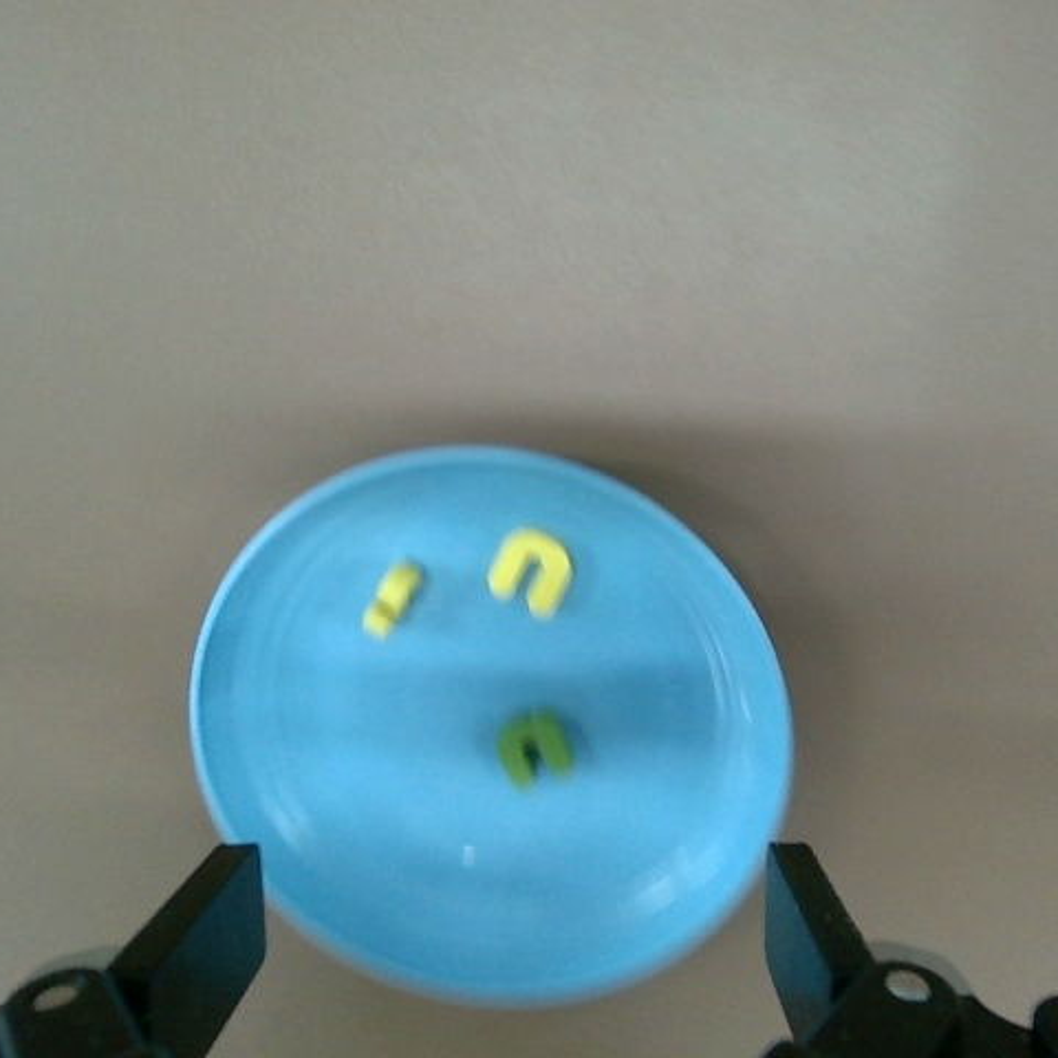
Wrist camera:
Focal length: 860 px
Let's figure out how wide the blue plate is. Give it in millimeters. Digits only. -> 195
